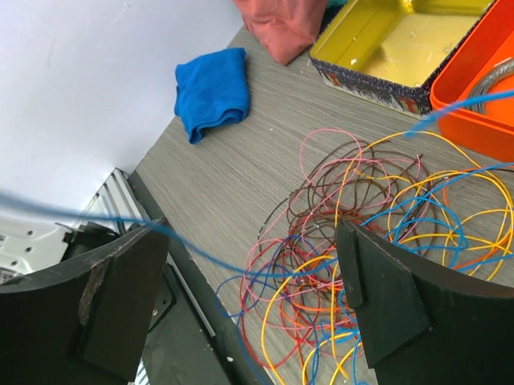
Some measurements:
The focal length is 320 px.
Would swinging the camera left bring the grey coil located at (495, 79) closer to the middle of the image? Answer: no
With the camera held level facing north, which way from centre lies the glossy yellow tin located at (393, 40), west or east? Answer: east
